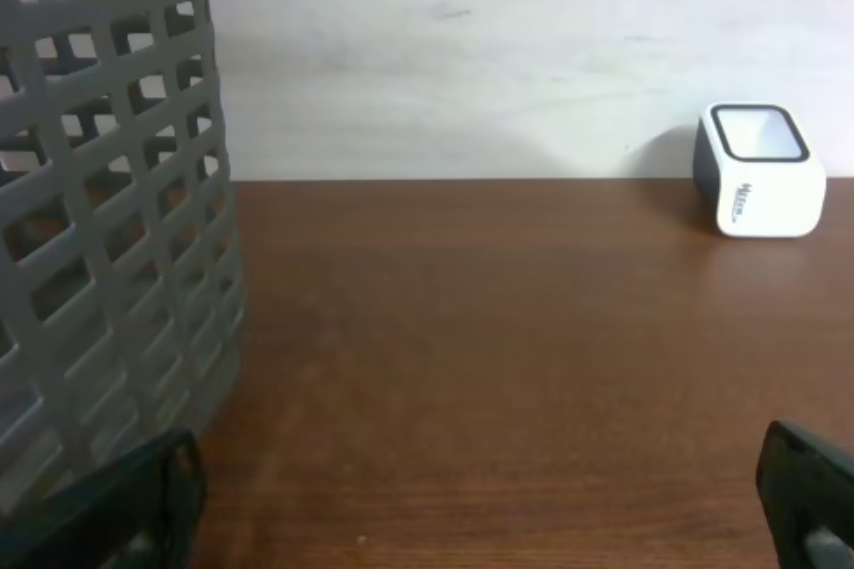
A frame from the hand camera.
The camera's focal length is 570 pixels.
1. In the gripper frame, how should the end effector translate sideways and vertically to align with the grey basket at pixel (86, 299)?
The sideways and vertical offset from the gripper's axis to the grey basket at pixel (86, 299) is 14.0 cm left and 2.9 cm down.
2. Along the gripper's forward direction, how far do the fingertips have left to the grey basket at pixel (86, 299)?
Counting only the direction the gripper points, the grey basket at pixel (86, 299) is ahead of the jaw tips by 10.0 cm.
